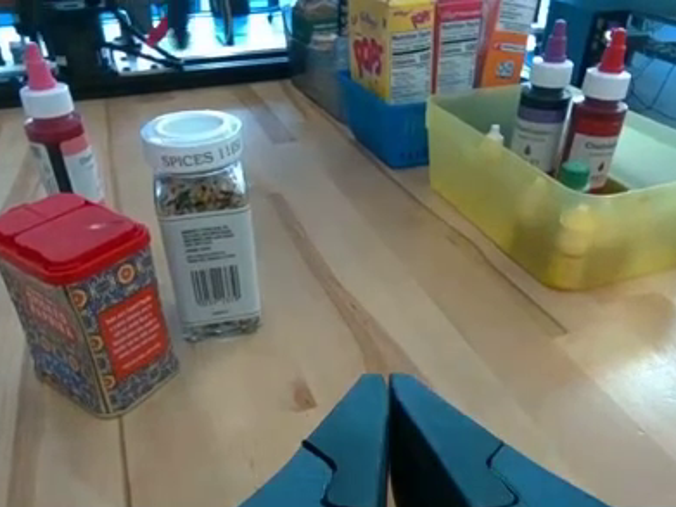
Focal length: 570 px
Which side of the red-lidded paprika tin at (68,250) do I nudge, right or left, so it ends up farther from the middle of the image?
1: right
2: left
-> 1
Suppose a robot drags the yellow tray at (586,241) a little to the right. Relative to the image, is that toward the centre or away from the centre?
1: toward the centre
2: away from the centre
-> 2
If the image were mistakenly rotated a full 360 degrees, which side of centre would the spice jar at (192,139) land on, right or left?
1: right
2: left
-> 2
